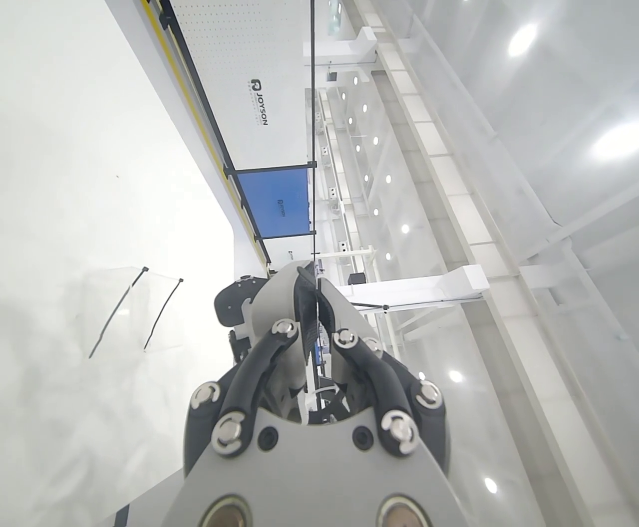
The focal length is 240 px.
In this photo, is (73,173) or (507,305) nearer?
(73,173)

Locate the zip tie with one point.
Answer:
(161,315)

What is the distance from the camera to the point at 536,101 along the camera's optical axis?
230.9 cm

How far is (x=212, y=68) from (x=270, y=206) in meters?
1.495

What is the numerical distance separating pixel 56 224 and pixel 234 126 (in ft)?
8.207

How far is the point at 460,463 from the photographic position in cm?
347.8

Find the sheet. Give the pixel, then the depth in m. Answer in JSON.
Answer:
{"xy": [137, 309], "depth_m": 0.288}

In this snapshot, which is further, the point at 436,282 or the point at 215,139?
the point at 436,282

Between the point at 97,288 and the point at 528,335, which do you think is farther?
the point at 528,335

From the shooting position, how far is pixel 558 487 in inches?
85.44

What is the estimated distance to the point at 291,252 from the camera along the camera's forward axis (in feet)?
13.444

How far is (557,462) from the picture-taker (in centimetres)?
206.5

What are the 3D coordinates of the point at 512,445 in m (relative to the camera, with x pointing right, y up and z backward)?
(2.427, -2.064, -2.690)

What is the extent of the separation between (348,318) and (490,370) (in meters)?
3.944

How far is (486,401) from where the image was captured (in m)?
3.028

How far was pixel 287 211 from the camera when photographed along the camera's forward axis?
3185 mm

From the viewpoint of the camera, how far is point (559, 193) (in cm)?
227.2

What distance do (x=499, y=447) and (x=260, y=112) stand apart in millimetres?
4813

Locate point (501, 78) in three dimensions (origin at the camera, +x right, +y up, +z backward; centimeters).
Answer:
(224.0, 243.7, -263.2)
